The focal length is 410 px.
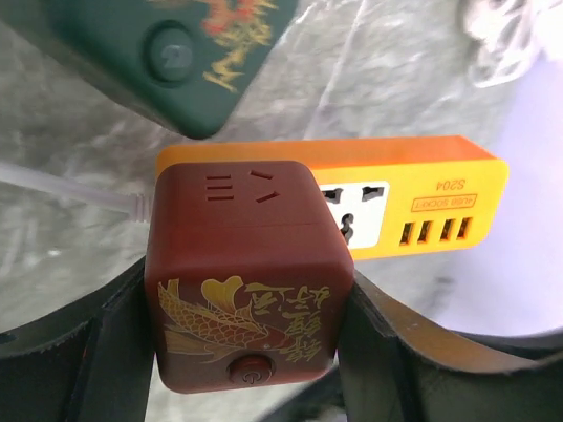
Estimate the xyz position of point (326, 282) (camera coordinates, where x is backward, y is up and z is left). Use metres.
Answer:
(-0.108, -0.019, -0.012)

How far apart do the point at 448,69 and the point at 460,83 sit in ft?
0.13

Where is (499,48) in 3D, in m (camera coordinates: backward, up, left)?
(-0.407, 0.158, -0.213)

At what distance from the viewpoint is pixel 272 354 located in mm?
118

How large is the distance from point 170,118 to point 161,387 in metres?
0.24

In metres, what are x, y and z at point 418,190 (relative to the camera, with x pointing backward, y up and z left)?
(-0.181, 0.009, -0.060)

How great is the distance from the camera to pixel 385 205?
0.591ft

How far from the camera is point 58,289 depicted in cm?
19.7

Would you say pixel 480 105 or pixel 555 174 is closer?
pixel 480 105

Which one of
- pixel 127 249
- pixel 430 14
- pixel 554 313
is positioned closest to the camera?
pixel 127 249

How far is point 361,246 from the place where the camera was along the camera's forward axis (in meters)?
0.19

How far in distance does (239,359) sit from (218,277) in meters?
0.03

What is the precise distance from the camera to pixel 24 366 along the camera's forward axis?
60 mm

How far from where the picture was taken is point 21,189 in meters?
0.17

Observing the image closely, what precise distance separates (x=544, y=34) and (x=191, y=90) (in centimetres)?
50.5

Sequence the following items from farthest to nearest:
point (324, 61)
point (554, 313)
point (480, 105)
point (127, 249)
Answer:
1. point (554, 313)
2. point (480, 105)
3. point (324, 61)
4. point (127, 249)

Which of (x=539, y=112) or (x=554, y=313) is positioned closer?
(x=539, y=112)

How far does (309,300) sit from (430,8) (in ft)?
1.01

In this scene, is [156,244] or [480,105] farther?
[480,105]

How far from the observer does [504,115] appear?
22.73 inches

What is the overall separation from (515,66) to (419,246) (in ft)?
1.06

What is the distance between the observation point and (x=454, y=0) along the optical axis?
1.158ft

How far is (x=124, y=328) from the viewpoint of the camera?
0.330ft
